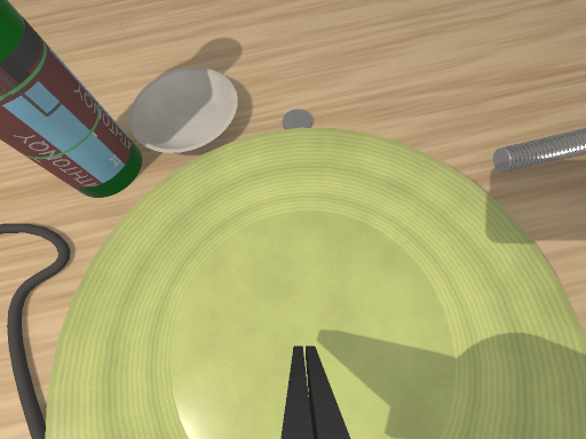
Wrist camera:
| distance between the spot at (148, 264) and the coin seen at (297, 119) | 5.7 inches |
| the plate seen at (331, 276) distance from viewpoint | 7.0 inches |
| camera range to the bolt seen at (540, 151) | 7.2 inches |
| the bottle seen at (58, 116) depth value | 6.2 inches |
